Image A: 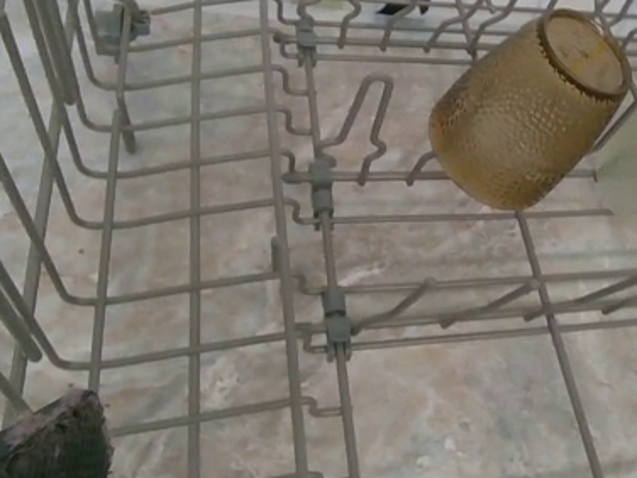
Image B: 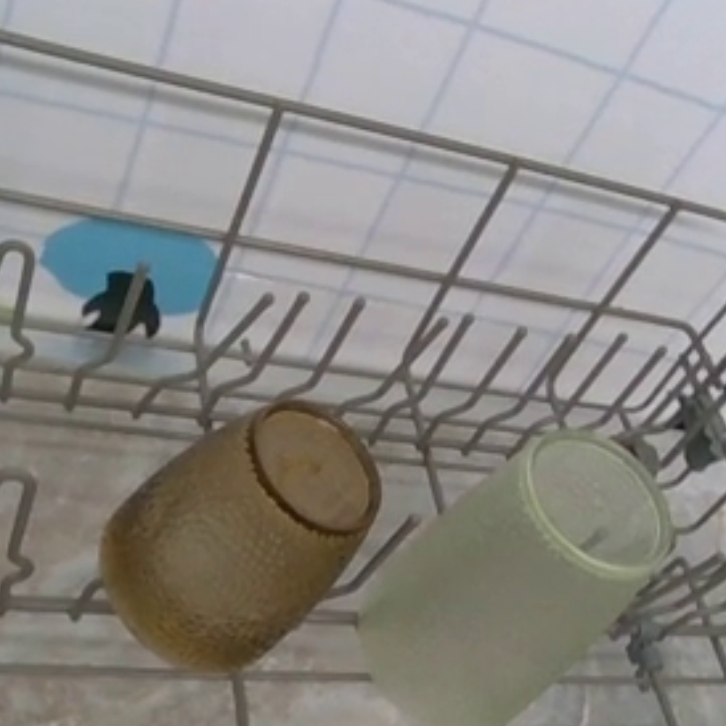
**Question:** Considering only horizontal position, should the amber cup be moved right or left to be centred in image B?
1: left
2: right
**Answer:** 2: right

